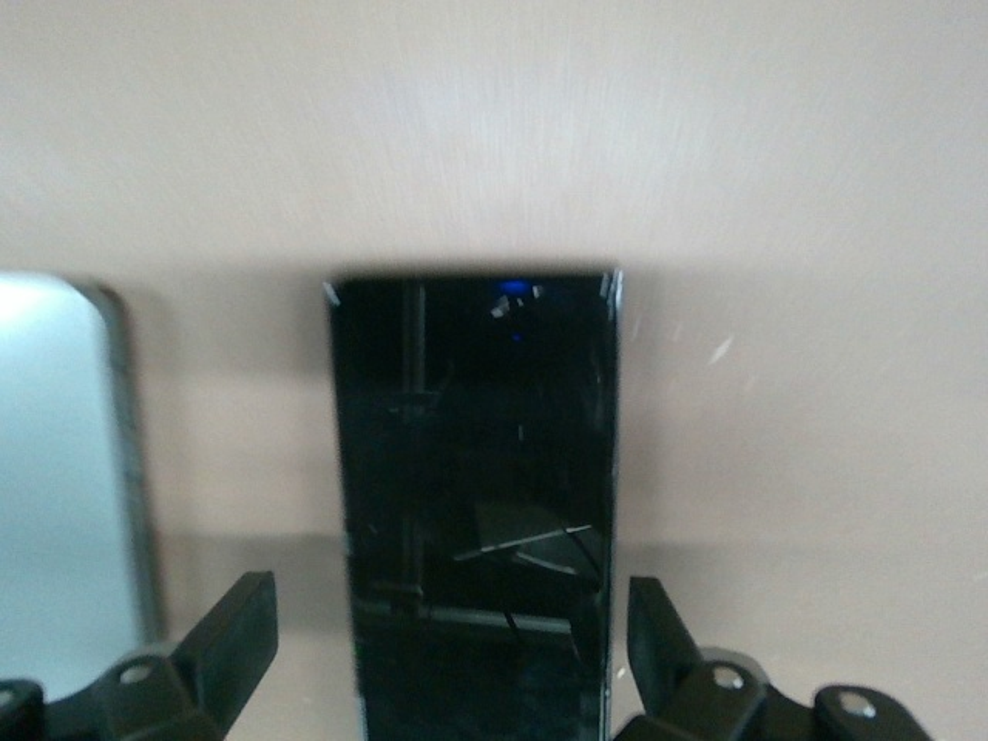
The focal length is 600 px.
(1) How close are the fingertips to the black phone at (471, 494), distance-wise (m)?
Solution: around 0.031 m
